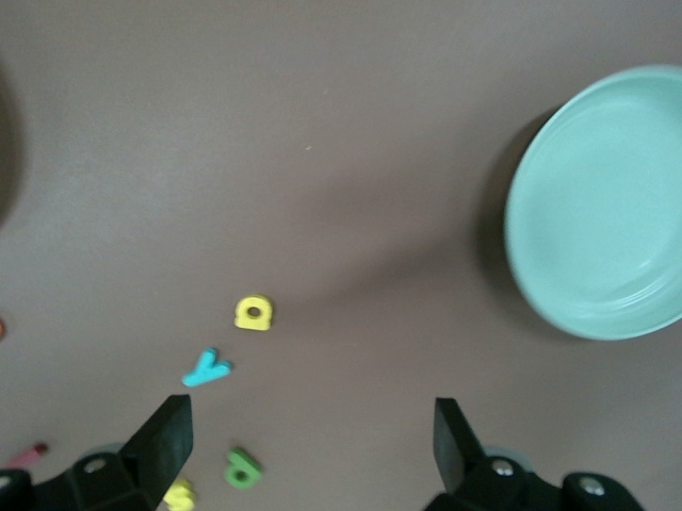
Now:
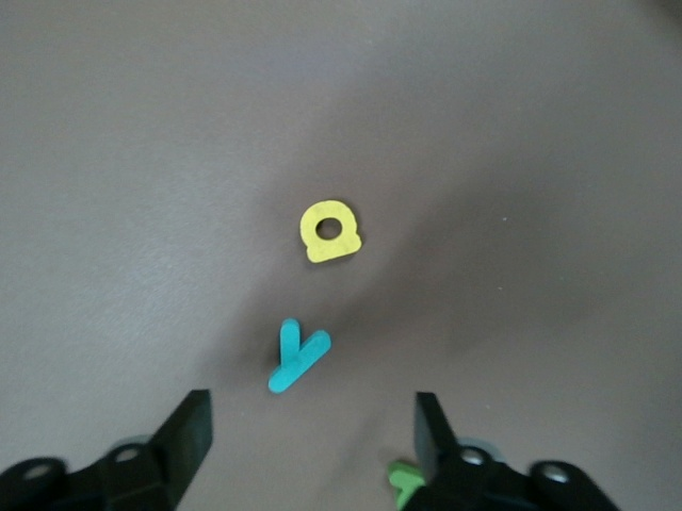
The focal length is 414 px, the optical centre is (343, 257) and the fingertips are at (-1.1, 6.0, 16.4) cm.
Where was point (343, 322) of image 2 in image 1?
[243, 363]
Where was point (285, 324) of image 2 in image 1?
[207, 352]
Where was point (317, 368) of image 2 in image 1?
[216, 381]
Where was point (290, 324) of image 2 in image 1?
[210, 353]
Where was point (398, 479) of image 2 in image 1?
[233, 457]
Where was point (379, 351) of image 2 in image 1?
[256, 386]
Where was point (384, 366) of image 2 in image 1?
[255, 394]
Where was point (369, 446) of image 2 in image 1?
[225, 433]
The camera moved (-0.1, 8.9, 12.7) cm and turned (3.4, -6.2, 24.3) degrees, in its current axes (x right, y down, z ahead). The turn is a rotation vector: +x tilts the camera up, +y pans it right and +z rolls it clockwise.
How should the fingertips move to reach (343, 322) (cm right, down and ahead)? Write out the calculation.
In image 1: (243, 363)
Lens distortion: small
Corrected for the turn = (243, 363) rotated by (-3.4, 6.2, -24.3) degrees = (344, 410)
Parallax in y = 410 - 322 = 88 px
Pixels from centre = 410 - 257 = 153 px
Depth = (focal length · move down - pixels from centre · move ahead) / parallax = (414 · 8.9 - 153 · 12.7) / 88 = (3684.6 - 1943.1) / 88 = 1741.5 / 88 = 19.8 cm
Right of the camera = (x - centre x) · depth / focal length = (343 - 343) · 19.8 / 414 = 0.0 cm
Down from the camera = (y - centre y) · depth / focal length = (322 - 257) · 19.8 / 414 = 3.1 cm
Offset = (right, down, depth) - fingertips = (0.0, 3.1, 19.8) - (-1.1, 6.0, 16.4) = (1.1, -2.9, 3.4) cm
If I closed now, would that point be between the fingertips? no
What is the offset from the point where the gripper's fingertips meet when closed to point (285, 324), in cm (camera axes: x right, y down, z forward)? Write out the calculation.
In image 1: (207, 352)
Lens distortion: small
Corrected for the turn = (207, 352) rotated by (-3.4, 6.2, -24.3) degrees = (307, 413)
Parallax in y = 413 - 324 = 89 px
Pixels from centre = 413 - 257 = 156 px
Depth = (focal length · move down - pixels from centre · move ahead) / parallax = (414 · 8.9 - 156 · 12.7) / 89 = (3684.6 - 1981.2) / 89 = 1703.4 / 89 = 19.1 cm
Right of the camera = (x - centre x) · depth / focal length = (285 - 343) · 19.1 / 414 = -2.7 cm
Down from the camera = (y - centre y) · depth / focal length = (324 - 257) · 19.1 / 414 = 3.1 cm
Offset = (right, down, depth) - fingertips = (-2.7, 3.1, 19.1) - (-1.1, 6.0, 16.4) = (-1.6, -2.9, 2.7) cm
If I closed now, would that point be between the fingertips? no
